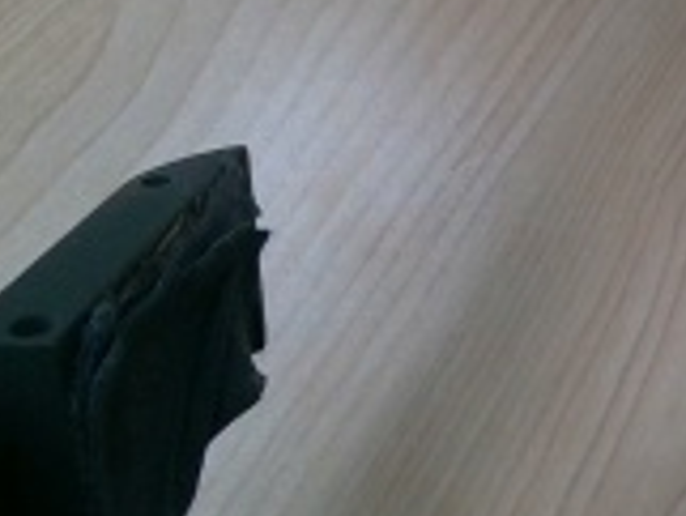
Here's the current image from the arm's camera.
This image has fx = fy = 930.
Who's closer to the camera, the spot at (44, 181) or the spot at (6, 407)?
the spot at (6, 407)
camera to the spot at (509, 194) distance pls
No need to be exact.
174 millimetres
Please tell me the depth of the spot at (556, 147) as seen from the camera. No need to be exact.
175 millimetres
